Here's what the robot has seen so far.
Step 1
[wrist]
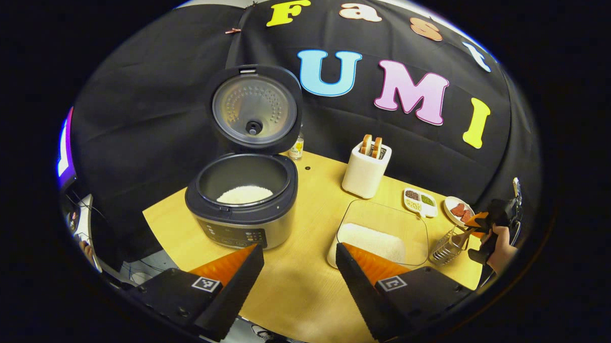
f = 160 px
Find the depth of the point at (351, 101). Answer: The distance from the camera to the point at (351, 101) is 67.3 cm.
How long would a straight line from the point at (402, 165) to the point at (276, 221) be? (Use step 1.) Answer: The distance of the point at (402, 165) from the point at (276, 221) is about 70.1 cm.
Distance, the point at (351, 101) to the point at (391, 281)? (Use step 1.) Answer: The vector from the point at (351, 101) to the point at (391, 281) has a length of 77.7 cm.
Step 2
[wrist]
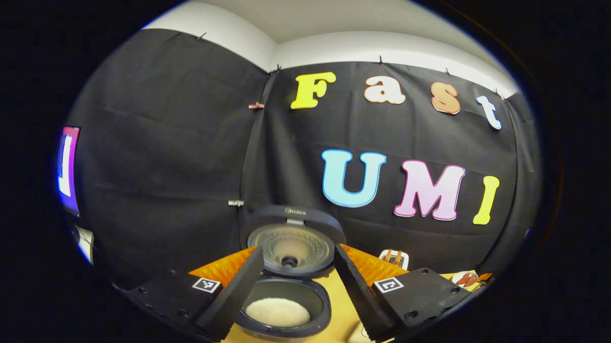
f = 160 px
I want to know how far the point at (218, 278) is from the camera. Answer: The distance from the camera to the point at (218, 278) is 7.3 cm.
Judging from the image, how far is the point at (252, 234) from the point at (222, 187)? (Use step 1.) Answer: The point at (222, 187) lies at a distance from the point at (252, 234) of about 19.8 cm.
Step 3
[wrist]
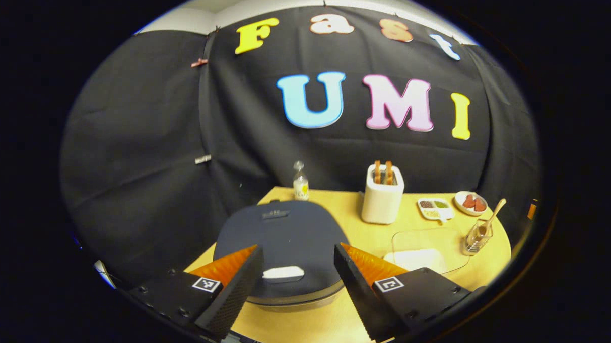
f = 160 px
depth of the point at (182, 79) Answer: Measured from the camera, the point at (182, 79) is 56.0 cm away.
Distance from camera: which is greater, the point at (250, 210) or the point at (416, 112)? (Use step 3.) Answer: Between the point at (250, 210) and the point at (416, 112), the more distant from the lens is the point at (416, 112).
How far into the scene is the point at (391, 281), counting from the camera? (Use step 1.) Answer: The z-distance from the camera to the point at (391, 281) is 6.2 cm.
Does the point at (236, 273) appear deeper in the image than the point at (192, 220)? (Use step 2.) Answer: No
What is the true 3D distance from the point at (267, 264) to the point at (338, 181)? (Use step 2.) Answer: The actual distance between the point at (267, 264) and the point at (338, 181) is close to 57.0 cm.
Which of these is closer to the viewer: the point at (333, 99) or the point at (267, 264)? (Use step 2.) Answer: Looking at the point at (333, 99) and the point at (267, 264), the camera sits closer to the point at (267, 264).
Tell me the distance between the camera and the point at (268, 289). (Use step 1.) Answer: The point at (268, 289) is at a depth of 23.0 cm.
